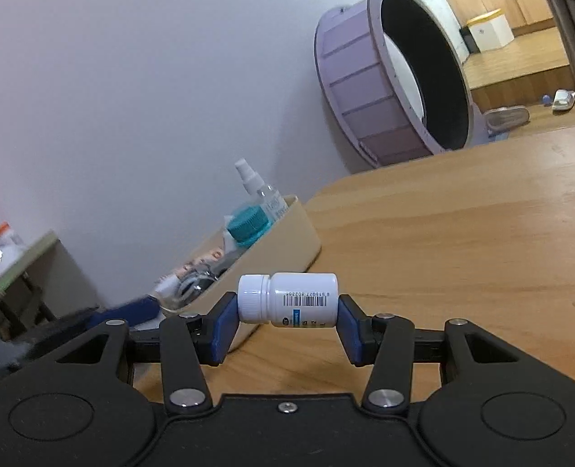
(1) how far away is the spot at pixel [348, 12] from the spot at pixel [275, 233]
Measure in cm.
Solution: Approximately 110.6 centimeters
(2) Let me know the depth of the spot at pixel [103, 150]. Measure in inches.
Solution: Approximately 31.4 inches
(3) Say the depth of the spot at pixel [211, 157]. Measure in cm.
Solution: Approximately 100.3 centimeters
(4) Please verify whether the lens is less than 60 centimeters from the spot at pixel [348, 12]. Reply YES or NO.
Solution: NO
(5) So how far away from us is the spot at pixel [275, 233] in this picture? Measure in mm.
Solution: Approximately 358 millimeters
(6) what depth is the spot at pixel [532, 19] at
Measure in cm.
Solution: Approximately 202.1 centimeters
